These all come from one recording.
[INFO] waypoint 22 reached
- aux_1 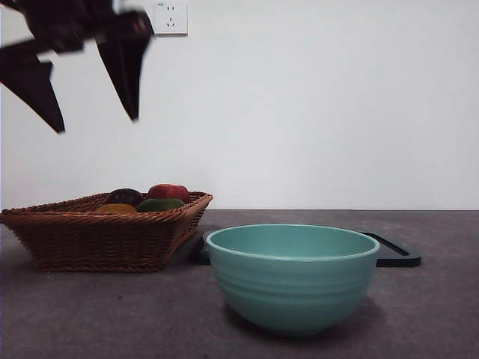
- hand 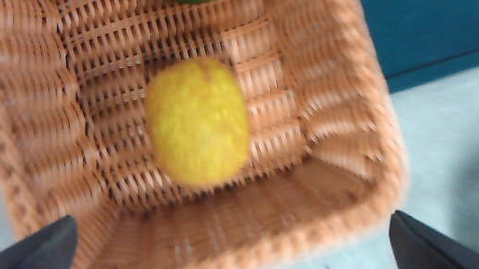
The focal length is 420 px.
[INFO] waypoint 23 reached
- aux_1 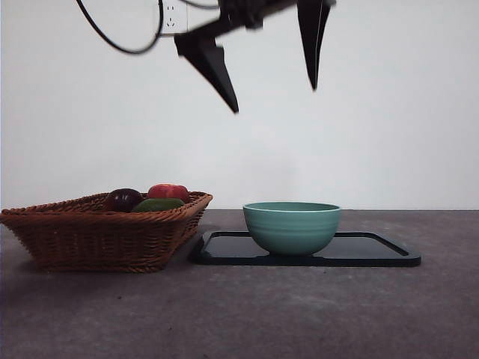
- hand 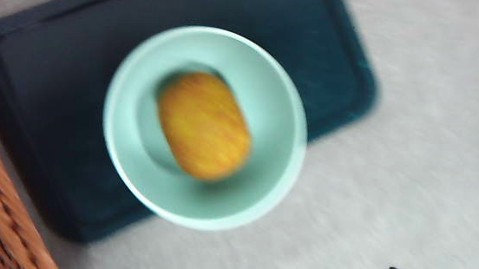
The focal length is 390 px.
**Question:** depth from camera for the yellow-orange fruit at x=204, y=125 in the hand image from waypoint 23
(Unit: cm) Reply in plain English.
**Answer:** 25.6 cm from the camera.

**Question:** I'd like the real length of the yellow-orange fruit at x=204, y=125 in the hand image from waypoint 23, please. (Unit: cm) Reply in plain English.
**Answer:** 7.5 cm or so.

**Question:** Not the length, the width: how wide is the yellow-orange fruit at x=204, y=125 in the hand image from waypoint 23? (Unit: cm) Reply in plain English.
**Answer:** I'd say 5.3 cm.

